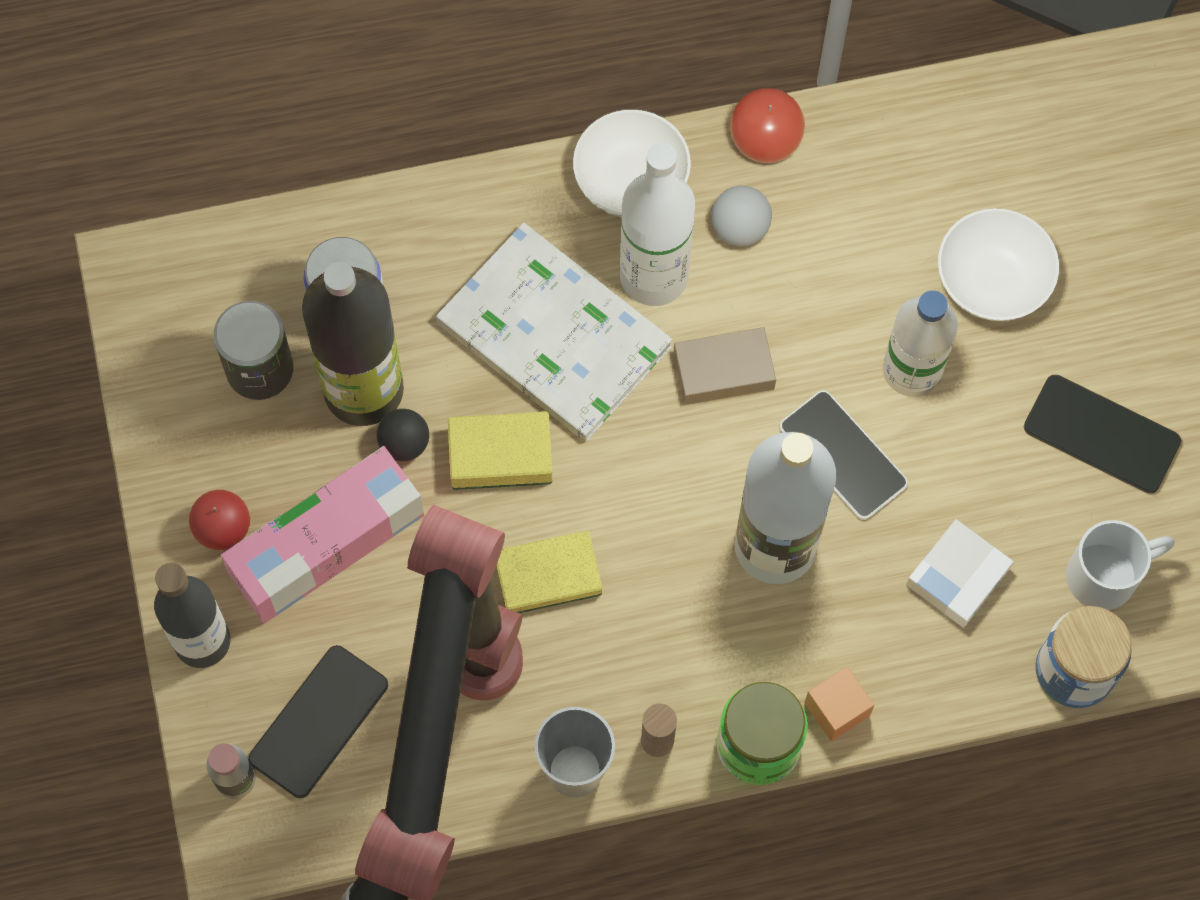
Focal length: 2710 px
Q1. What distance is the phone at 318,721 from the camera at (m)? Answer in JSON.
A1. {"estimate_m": 2.81}

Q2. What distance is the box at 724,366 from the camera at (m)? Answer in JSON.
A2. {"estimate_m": 2.92}

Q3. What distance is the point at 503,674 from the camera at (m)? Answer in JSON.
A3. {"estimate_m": 2.80}

